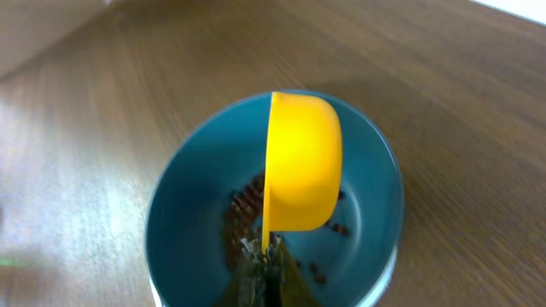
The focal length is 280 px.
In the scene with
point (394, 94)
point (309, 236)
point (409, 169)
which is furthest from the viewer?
point (394, 94)

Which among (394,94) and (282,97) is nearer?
(282,97)

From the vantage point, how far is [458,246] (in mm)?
213

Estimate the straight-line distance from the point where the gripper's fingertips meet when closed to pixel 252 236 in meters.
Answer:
0.136

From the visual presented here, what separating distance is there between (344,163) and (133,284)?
0.247 m

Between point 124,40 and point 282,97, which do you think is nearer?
point 282,97

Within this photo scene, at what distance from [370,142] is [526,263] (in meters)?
0.146

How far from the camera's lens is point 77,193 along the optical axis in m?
0.388

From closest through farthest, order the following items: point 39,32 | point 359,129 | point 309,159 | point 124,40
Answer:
point 309,159
point 359,129
point 124,40
point 39,32

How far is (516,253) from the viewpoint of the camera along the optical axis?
0.200m

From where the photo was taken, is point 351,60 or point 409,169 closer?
point 409,169

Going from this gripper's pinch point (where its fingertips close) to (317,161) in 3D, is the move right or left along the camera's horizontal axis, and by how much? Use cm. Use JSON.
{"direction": "right", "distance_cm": 1.8}

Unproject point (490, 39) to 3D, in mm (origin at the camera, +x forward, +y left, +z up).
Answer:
(304, -244, 126)

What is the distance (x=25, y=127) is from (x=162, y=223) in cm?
54.0

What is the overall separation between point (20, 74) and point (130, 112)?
1.630 ft

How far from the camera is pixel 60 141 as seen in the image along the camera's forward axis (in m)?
0.475

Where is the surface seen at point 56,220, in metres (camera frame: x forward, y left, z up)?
(0.374, 0.291, -0.092)

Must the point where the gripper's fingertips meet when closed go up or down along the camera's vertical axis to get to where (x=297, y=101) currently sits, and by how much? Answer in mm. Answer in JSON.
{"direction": "up", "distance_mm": 57}

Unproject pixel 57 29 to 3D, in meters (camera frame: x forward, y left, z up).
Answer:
(0.721, 0.560, 0.325)

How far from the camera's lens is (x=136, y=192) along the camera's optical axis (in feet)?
1.157

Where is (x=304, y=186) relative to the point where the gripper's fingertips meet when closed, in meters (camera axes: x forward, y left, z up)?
(0.008, -0.013, 0.022)

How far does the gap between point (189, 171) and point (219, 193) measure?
3.7 cm

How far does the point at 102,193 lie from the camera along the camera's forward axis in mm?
372

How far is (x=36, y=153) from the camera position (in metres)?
0.479

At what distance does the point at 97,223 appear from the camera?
346 mm

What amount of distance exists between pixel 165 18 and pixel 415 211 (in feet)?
2.004

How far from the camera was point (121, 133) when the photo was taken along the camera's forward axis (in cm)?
42.9
